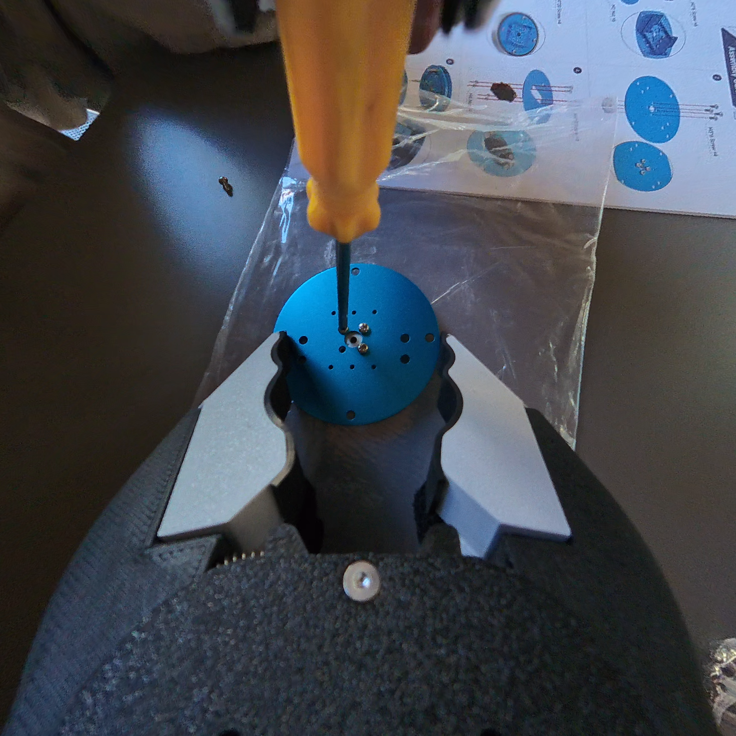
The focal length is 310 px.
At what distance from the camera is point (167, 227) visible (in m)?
0.169

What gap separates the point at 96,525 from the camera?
0.061 meters

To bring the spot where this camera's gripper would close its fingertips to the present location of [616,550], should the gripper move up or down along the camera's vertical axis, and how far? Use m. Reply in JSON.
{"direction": "down", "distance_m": 0.049}

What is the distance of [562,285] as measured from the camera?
0.525 feet

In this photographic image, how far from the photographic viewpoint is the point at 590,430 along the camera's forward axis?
5.57 inches

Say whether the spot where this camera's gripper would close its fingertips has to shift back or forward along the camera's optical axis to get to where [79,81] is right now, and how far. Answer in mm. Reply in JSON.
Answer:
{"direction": "forward", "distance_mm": 45}

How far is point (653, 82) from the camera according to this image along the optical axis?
19.3 cm

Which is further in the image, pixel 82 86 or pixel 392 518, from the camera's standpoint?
pixel 82 86

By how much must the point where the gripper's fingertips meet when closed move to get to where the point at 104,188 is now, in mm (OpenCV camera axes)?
(-149, -87, 23)

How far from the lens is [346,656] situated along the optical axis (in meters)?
0.042

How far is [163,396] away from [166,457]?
0.085 meters

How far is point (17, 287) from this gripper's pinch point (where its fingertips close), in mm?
182

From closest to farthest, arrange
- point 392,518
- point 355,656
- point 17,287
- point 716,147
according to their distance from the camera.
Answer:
point 355,656, point 392,518, point 17,287, point 716,147

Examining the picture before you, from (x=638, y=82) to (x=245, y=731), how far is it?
328 millimetres

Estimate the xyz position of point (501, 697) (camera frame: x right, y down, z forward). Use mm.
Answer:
(17, 41, 39)

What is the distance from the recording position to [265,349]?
0.117m

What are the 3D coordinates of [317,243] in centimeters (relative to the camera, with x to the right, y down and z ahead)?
(-2.7, -6.7, 16.7)

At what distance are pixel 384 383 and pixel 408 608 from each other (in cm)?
9.8

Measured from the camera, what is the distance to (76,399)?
14.5 cm

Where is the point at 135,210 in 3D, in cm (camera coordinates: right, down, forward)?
(-13.0, -8.8, 17.2)

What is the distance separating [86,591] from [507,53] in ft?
1.031

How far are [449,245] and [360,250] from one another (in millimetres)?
48

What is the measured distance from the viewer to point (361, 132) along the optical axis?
0.174 feet

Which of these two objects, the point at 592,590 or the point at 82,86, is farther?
the point at 82,86

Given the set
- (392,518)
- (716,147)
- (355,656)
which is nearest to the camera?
(355,656)

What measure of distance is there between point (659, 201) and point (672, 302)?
0.062m

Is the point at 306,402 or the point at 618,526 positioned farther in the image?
the point at 306,402
